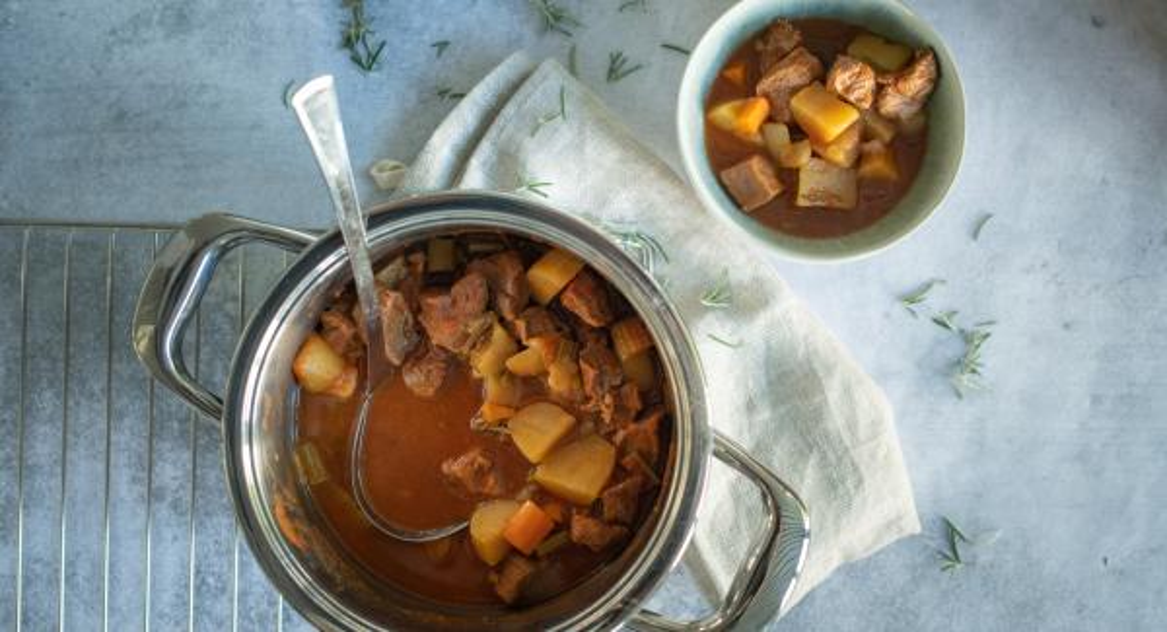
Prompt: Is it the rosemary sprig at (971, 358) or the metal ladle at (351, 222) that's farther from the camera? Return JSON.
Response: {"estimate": "rosemary sprig"}

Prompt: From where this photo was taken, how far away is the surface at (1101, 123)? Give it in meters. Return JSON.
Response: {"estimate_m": 1.080}

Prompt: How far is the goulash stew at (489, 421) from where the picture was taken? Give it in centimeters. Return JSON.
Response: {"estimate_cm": 95.8}

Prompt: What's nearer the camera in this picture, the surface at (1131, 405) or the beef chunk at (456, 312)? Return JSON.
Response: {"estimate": "beef chunk at (456, 312)"}

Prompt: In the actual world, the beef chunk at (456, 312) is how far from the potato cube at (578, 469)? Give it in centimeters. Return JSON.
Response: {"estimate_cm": 10.4}

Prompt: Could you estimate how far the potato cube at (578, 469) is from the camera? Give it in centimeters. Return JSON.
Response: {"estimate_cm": 95.1}

